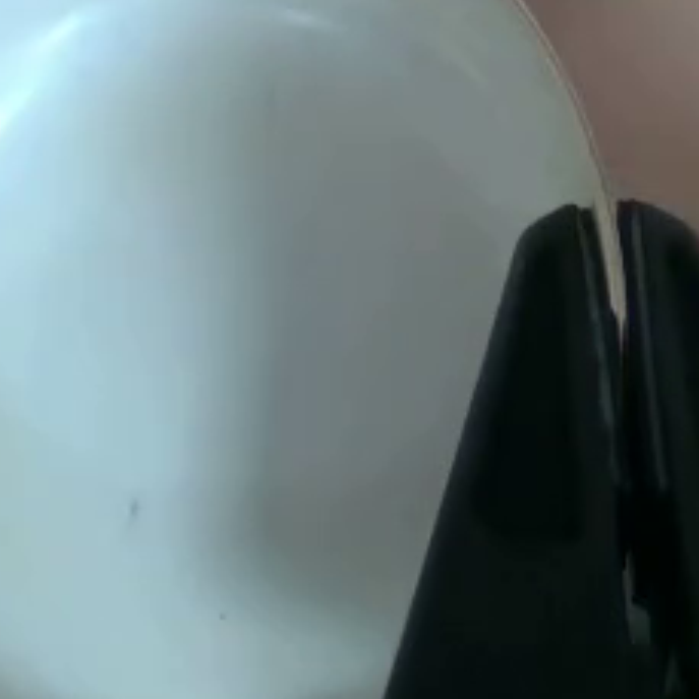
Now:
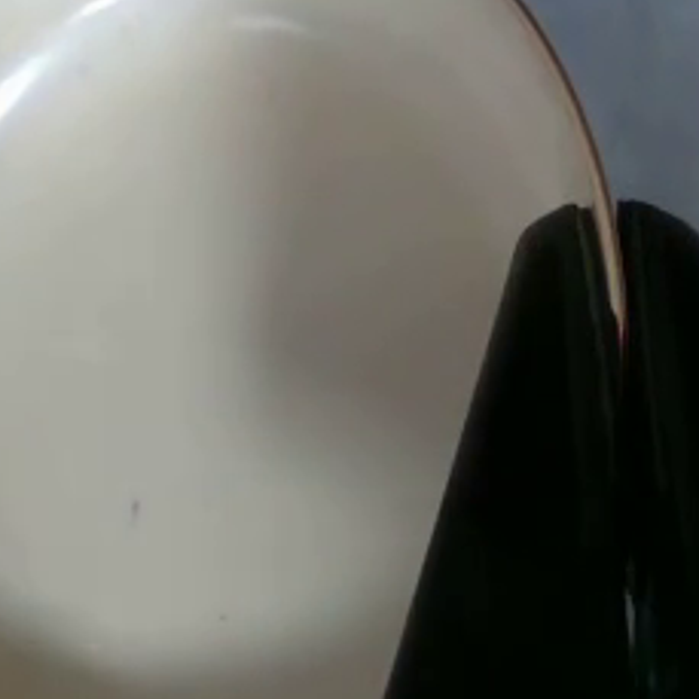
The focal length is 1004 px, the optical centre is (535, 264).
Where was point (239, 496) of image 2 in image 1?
out of view
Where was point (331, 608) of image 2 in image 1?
out of view
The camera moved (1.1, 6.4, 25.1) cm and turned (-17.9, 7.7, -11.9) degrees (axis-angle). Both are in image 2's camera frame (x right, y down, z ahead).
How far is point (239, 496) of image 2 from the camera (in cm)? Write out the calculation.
Match in image 1: out of view, so can't triangulate
Estimated depth ≈ 15.6 cm
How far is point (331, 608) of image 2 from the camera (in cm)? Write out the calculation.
Match in image 1: out of view, so can't triangulate
Estimated depth ≈ 14.6 cm
